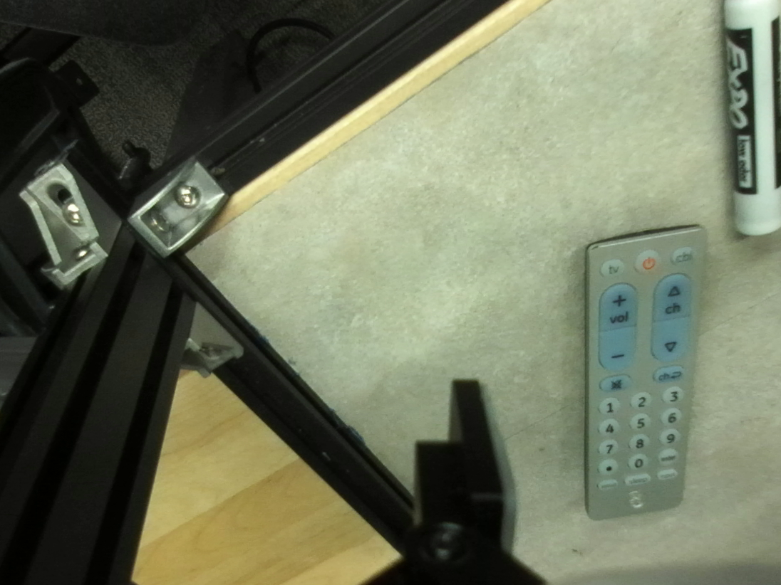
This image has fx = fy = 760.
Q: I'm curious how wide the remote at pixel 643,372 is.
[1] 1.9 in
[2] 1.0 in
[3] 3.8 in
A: 1
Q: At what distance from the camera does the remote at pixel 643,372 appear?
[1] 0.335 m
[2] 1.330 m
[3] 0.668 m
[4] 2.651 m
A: 1
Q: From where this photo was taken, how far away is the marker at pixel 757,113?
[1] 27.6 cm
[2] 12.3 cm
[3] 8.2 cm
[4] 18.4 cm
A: 1
